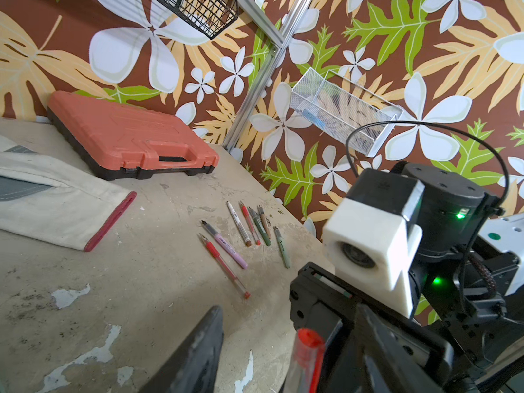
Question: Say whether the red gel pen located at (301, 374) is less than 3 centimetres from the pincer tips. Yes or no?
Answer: Yes.

